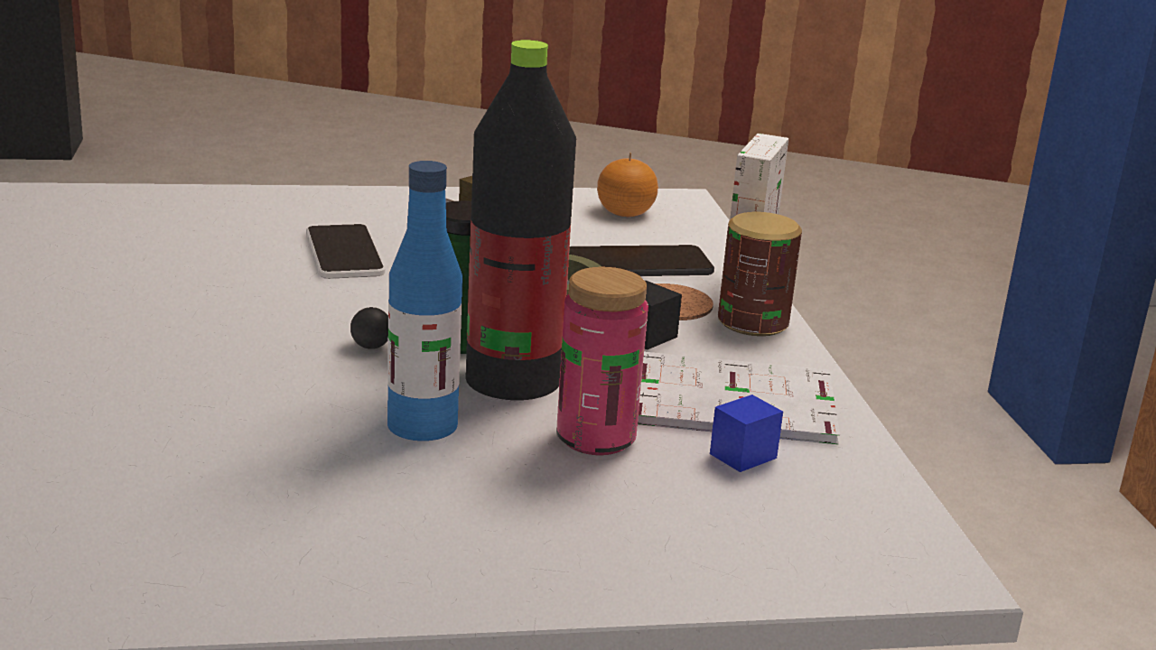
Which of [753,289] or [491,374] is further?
[753,289]

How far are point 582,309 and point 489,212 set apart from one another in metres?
0.134

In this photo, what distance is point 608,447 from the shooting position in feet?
3.807

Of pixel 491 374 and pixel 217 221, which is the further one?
pixel 217 221

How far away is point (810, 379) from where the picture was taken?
4.289 feet

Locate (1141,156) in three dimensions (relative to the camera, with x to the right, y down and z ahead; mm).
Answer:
(1006, -301, 2497)

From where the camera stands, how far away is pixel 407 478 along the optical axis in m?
1.116

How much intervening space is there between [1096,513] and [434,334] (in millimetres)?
1841

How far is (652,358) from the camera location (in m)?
1.327

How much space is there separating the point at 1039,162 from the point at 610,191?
1.426m

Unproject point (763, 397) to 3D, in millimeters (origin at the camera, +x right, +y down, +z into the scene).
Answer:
(168, 66, 1266)

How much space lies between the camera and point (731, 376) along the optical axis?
130.2cm

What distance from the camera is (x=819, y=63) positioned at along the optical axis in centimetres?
449.5

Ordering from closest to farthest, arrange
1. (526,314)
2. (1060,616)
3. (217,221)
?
(526,314) < (217,221) < (1060,616)

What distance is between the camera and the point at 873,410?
114.97 inches

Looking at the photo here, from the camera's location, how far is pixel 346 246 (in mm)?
1548

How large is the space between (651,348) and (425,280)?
32.6 cm
